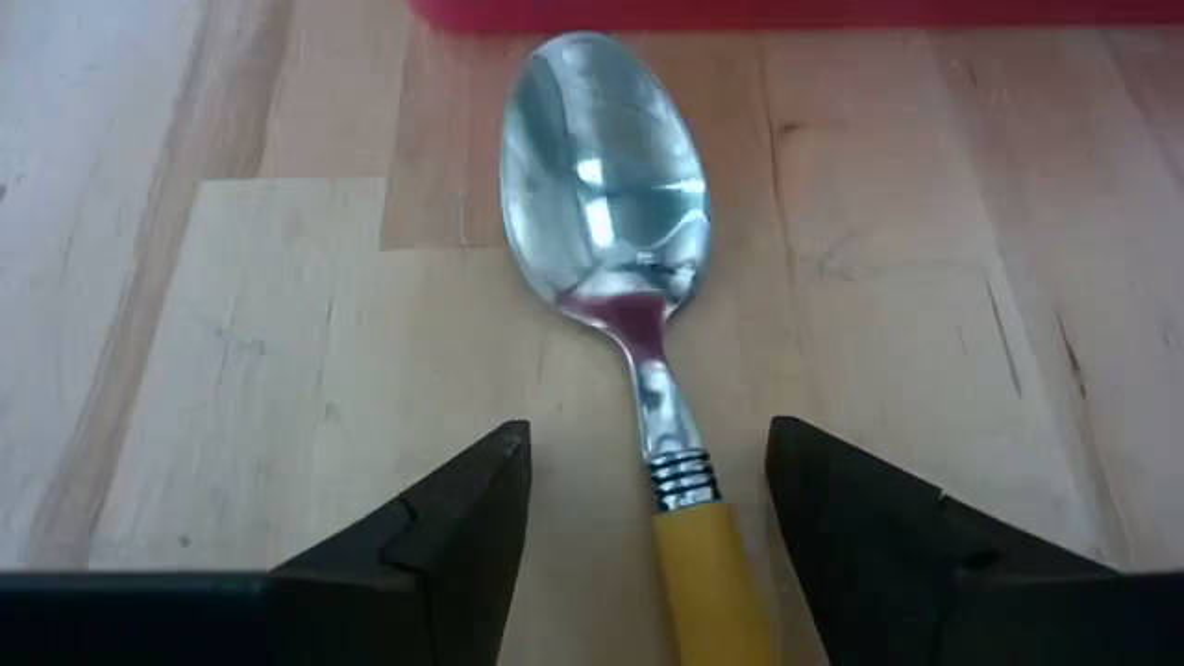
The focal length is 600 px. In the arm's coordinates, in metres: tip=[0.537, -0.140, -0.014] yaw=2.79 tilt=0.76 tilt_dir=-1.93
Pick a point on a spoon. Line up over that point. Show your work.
Spoon: at (607, 176)
Spot straight below the gripper: (652, 443)
Error right in the picture ~ -0.008 m
Error up in the picture ~ 0.047 m
Picture right, in the arm's axes = (cos(yaw), sin(yaw)) = (cos(2.79), sin(2.79)) = (-0.939, 0.344)
Picture up, in the arm's axes = (-sin(yaw), cos(yaw)) = (-0.344, -0.939)
Move = error right * picture right + error up * picture up = -0.008 * (-0.939, 0.344) + 0.047 * (-0.344, -0.939) = (-0.009, -0.047) m
Target = tip + move = (0.537, -0.140) + (-0.009, -0.047) = (0.528, -0.187) m
Distance to move = sqrt((-0.009)**2 + (-0.047)**2) = 0.048 m
Lined up already (within 0.02 m)? 0.048 >= 0.02, so no
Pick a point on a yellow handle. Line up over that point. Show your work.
Yellow handle: at (703, 578)
Spot straight below the gripper: (652, 443)
Error right in the picture ~ 0.006 m
Error up in the picture ~ -0.023 m
Picture right, in the arm's axes = (cos(yaw), sin(yaw)) = (cos(2.79), sin(2.79)) = (-0.939, 0.344)
Picture up, in the arm's axes = (-sin(yaw), cos(yaw)) = (-0.344, -0.939)
Move = error right * picture right + error up * picture up = 0.006 * (-0.939, 0.344) + (-0.023) * (-0.344, -0.939) = (0.002, 0.024) m
Target = tip + move = (0.537, -0.140) + (0.002, 0.024) = (0.539, -0.116) m
Distance to move = sqrt(0.002**2 + 0.024**2) = 0.024 m
Lined up already (within 0.02 m)? 0.024 >= 0.02, so no
